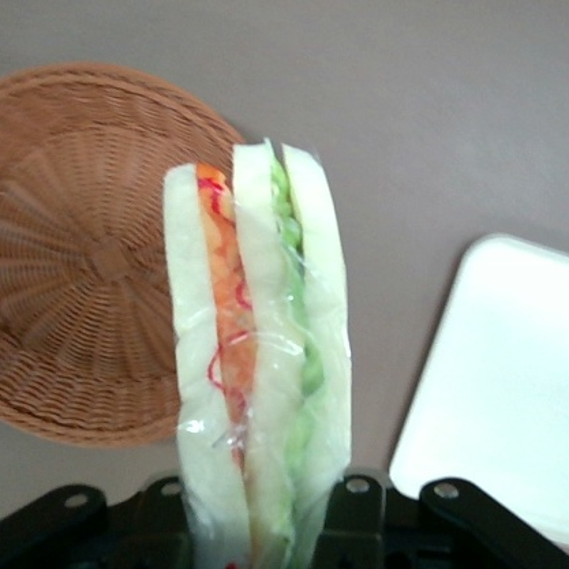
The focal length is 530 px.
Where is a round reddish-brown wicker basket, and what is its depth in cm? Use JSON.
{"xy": [36, 292], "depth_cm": 43.9}
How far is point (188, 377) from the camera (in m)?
0.11
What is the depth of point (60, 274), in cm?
43.8
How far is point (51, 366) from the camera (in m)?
0.45
